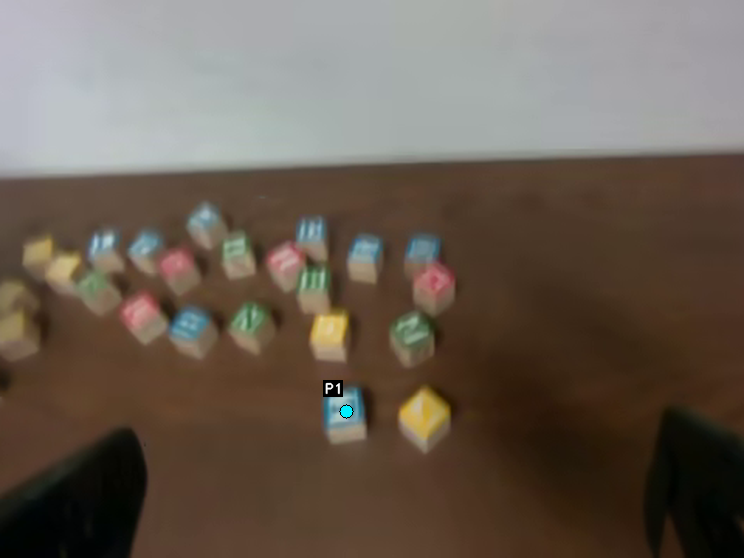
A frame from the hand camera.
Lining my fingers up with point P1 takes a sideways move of 1.4 inches to the left.
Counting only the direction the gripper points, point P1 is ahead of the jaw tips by 9.8 inches.
